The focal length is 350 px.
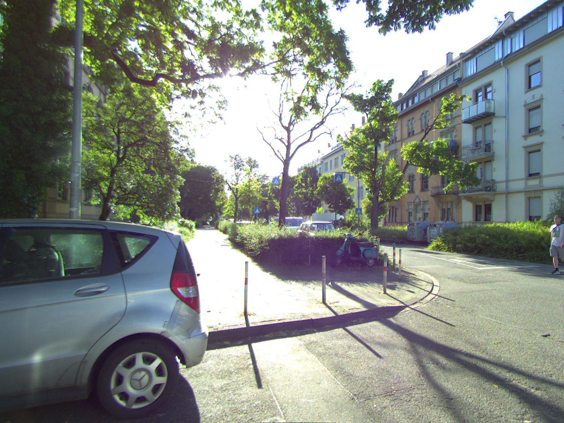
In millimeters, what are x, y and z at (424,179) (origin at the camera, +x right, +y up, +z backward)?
(16538, 3503, -39438)

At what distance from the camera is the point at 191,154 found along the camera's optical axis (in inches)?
795

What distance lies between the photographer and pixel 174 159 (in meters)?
22.4

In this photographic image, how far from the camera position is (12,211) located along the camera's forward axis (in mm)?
8426

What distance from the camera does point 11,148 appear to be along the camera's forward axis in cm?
821

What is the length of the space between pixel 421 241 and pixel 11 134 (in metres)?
22.3

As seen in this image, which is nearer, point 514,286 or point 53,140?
point 514,286

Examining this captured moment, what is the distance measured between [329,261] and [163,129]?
473 inches

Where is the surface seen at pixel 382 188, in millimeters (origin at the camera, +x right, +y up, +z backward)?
(8530, 1826, -28758)

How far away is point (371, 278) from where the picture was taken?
9250mm

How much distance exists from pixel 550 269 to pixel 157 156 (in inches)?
779

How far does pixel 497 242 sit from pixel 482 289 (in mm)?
9665

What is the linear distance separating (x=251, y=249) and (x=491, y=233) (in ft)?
38.8

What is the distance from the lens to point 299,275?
9.45 metres

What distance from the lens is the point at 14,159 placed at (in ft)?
27.5

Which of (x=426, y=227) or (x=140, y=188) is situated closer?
(x=140, y=188)

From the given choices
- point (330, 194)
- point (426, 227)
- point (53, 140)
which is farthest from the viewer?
point (330, 194)

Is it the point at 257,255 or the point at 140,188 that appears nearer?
the point at 257,255

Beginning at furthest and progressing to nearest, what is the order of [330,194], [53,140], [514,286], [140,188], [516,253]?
[330,194], [140,188], [516,253], [53,140], [514,286]

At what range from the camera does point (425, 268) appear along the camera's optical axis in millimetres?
11359

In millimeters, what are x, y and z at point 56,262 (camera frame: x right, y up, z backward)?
(-2355, -512, -3768)

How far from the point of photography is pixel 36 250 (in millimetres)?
3480

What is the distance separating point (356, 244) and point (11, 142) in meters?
9.49
